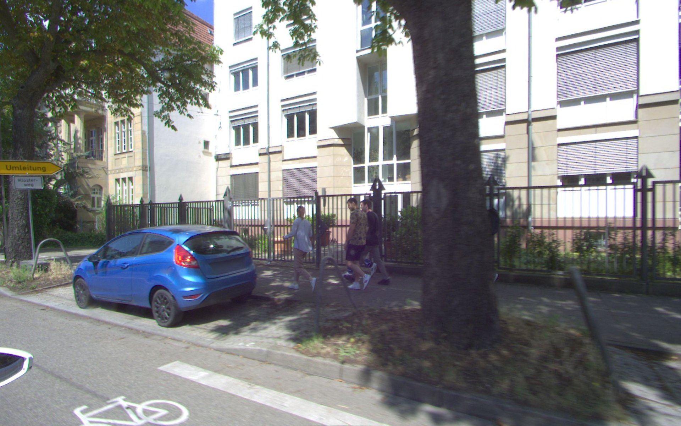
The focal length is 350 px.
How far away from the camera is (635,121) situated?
1085 cm

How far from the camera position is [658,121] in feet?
34.7

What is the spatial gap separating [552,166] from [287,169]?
11607mm

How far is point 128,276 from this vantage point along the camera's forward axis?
18.7 feet

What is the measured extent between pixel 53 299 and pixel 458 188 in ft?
27.1

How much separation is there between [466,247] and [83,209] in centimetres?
2895

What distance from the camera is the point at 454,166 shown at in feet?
11.5

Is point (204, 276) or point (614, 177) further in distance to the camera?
point (614, 177)

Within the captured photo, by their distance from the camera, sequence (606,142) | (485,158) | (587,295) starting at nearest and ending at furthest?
(485,158) → (587,295) → (606,142)

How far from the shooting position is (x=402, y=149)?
61.1ft

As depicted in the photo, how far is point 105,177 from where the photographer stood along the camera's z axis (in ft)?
85.7

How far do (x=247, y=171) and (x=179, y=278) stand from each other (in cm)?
1463

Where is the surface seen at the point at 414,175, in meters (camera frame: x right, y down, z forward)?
(3.11, -1.77, 14.79)

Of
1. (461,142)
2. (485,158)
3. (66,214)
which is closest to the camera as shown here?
(461,142)

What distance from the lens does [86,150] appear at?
25.2m

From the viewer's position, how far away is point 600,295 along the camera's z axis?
6.12 metres

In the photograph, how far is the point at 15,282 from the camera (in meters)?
8.51

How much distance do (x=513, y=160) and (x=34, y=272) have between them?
586 inches

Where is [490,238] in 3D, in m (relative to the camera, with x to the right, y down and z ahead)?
(1.52, 0.18, 3.56)

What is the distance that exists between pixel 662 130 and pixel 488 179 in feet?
35.5

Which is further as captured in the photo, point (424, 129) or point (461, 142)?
point (424, 129)

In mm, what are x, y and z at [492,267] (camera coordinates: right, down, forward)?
(1570, 475, 3596)

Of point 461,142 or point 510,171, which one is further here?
point 510,171
